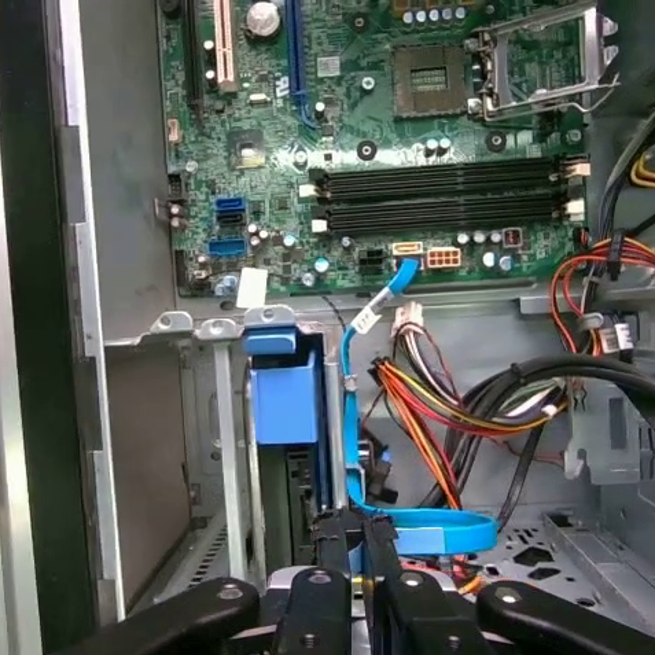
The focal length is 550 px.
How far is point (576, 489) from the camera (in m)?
0.334
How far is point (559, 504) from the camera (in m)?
0.336
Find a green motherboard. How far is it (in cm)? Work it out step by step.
Location: (332, 157)
Edge pixels: (168, 148), (584, 139)
Span in the image = √((584 − 168)² + (148 − 139)²) = 416 px
Physical span ≈ 24.5 cm
Distance from the camera = focal length × physical span / span in the image = 550 × 24.5 / 416 = 32.4 cm
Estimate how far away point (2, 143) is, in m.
0.176
